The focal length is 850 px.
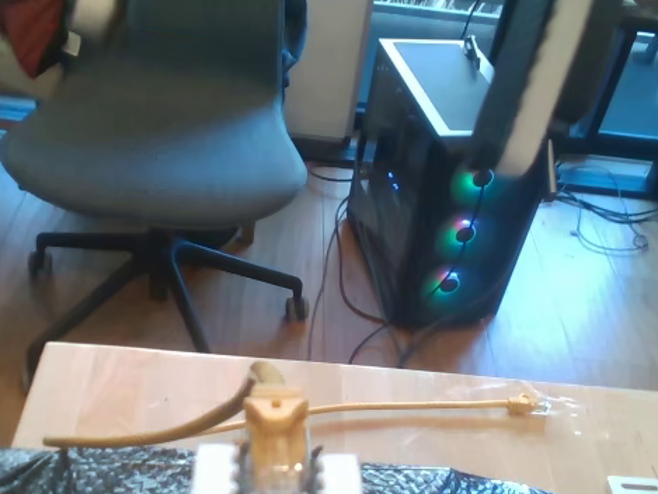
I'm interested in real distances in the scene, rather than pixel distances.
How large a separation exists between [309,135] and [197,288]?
0.67m

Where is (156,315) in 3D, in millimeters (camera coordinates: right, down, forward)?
(-382, 150, 1875)

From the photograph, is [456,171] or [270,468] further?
[456,171]

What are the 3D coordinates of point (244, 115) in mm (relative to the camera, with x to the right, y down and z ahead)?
(-160, -249, 1630)

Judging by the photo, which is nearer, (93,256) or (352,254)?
(93,256)

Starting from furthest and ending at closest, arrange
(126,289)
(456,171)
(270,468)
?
(126,289), (456,171), (270,468)

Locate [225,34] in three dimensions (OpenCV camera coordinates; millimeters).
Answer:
(-198, -405, 1648)

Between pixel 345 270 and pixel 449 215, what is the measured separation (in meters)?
0.41

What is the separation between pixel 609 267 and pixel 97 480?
2.04m

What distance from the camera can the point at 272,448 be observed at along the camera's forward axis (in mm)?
131

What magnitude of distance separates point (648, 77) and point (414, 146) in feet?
4.90

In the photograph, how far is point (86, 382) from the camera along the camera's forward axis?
698 millimetres

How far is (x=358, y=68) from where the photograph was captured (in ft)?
7.72

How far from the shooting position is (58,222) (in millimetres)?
2118

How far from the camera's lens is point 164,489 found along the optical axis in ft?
1.71

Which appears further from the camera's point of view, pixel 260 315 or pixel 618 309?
pixel 618 309

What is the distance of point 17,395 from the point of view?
5.437 feet

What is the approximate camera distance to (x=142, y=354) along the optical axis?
0.73 meters

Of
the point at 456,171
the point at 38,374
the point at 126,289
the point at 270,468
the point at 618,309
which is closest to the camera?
the point at 270,468

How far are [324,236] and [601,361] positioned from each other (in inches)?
29.32

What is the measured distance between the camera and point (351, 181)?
2.32m

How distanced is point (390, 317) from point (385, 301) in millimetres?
54

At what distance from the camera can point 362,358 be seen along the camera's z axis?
190.5cm
